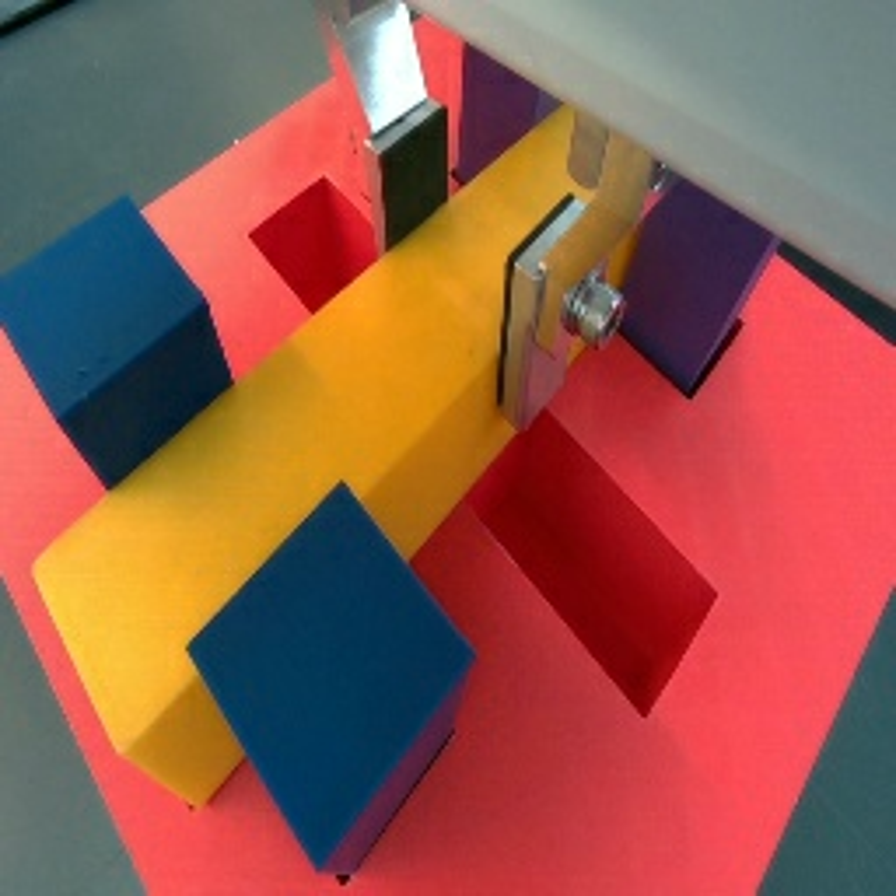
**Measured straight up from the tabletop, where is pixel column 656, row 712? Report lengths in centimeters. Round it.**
5

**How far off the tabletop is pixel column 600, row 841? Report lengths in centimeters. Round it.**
5

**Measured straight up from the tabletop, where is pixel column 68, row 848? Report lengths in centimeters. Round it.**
0

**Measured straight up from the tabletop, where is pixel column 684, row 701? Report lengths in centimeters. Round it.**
5

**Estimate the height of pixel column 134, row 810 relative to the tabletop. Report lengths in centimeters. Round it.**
5

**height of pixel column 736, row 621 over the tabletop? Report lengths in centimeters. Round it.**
5

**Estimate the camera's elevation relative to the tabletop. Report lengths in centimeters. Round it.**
19

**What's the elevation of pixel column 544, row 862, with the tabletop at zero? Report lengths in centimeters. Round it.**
5

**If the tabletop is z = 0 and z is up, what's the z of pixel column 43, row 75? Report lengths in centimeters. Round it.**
0

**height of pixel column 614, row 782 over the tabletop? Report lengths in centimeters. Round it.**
5

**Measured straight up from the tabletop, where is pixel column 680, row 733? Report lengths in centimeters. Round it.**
5

